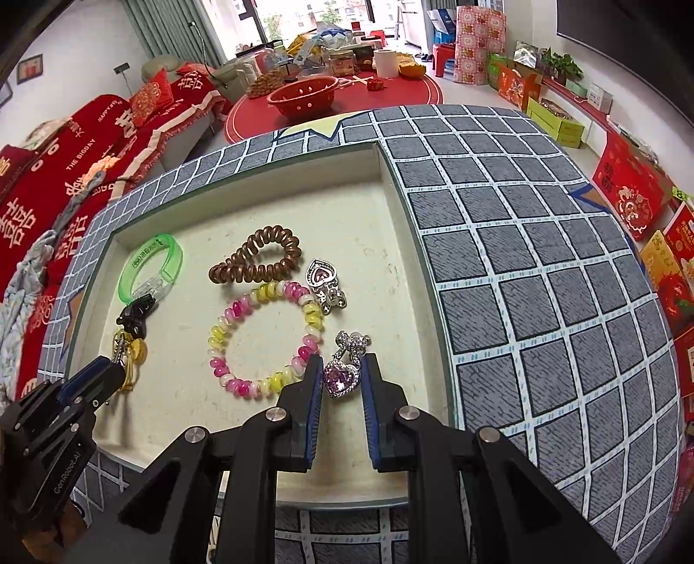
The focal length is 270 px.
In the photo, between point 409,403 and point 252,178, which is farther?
point 252,178

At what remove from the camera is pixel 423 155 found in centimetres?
20.8

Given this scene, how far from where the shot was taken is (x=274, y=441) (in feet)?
0.218

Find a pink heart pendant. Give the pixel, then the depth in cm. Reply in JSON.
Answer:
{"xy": [343, 378], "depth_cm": 12.5}

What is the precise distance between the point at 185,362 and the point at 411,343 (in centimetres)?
14.1

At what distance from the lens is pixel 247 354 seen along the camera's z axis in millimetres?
146

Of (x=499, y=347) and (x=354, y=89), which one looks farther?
(x=354, y=89)

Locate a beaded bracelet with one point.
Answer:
[226,323]

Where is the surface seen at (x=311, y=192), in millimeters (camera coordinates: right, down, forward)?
(-23, -83, 202)

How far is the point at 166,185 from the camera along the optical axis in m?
0.298

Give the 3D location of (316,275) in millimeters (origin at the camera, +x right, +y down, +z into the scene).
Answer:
(-13, -12, 154)

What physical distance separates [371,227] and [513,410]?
14.2 cm

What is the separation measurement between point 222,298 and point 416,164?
188 millimetres

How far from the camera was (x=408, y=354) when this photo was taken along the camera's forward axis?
0.431 ft

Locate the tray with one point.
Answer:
(386, 176)

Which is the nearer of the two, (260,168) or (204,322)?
(204,322)

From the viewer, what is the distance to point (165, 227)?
0.706 feet

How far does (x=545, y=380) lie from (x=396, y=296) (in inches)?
3.93

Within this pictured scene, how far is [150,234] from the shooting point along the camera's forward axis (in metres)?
0.218

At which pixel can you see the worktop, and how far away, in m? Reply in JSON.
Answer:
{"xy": [521, 260], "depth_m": 0.143}

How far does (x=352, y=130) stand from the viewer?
0.817 feet
